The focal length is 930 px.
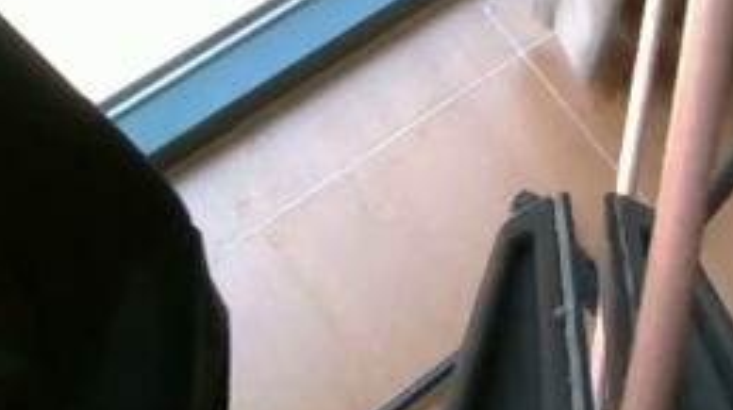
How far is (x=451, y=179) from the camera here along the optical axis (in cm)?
118.6

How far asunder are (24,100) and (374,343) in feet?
2.78

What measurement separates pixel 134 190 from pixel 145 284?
36mm

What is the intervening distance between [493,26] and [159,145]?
45.8 cm

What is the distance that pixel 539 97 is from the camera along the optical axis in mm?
1210

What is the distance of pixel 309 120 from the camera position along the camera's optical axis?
1237 mm

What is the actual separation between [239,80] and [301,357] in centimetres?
36.4

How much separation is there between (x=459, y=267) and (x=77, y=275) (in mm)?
843

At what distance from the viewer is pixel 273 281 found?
116.8cm

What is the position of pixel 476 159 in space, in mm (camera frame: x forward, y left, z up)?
(1191, -144, 58)

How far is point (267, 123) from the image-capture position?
1242 mm

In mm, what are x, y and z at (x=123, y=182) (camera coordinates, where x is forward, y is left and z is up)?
(351, 85, 7)

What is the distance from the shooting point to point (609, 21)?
3.543 ft

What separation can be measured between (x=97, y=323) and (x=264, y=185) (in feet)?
2.87

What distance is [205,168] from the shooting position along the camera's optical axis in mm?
1231

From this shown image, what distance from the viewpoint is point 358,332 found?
1.13 metres

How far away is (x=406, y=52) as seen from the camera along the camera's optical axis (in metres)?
1.25

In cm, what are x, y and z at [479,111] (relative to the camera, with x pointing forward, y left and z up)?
(121.4, -15.1, 12.2)
